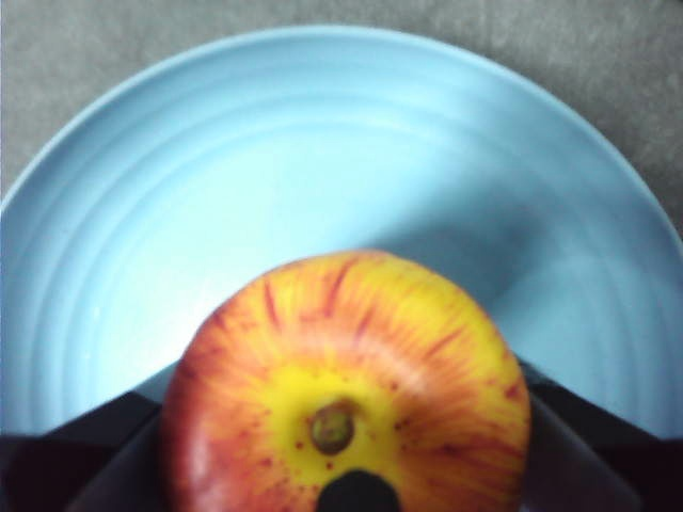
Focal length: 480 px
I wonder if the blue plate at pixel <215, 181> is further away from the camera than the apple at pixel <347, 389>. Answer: Yep
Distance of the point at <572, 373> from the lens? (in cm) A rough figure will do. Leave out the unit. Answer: 14
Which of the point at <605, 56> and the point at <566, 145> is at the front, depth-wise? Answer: point at <566, 145>
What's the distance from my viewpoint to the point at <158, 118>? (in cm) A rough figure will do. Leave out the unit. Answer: 13
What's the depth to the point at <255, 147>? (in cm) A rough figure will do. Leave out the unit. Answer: 14
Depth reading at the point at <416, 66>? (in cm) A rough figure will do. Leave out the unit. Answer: 13
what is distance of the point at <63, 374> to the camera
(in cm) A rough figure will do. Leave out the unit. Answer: 15
